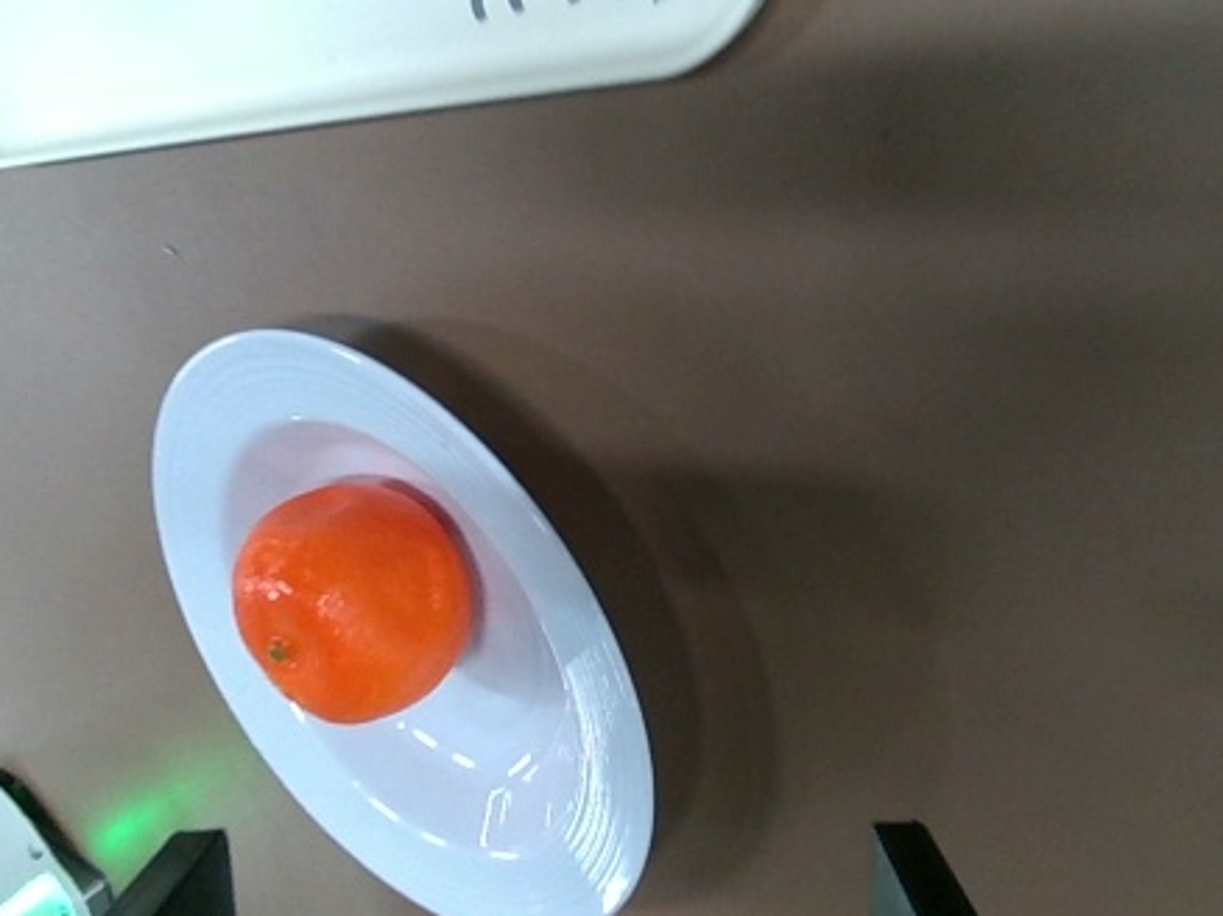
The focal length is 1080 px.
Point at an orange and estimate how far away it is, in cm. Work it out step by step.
Position in the image: (356, 601)
Edges: (248, 646), (466, 553)
Size in pixels = √((466 - 248)² + (646 - 553)²) = 237 px
Physical size ≈ 7.1 cm
Distance = focal length · physical size / size in pixels = 1080 · 7.1 / 237 = 32.4 cm
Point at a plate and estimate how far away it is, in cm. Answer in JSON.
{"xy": [540, 808], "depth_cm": 34.7}
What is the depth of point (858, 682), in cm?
27.4
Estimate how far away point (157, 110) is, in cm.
35.3
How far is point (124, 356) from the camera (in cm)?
43.5
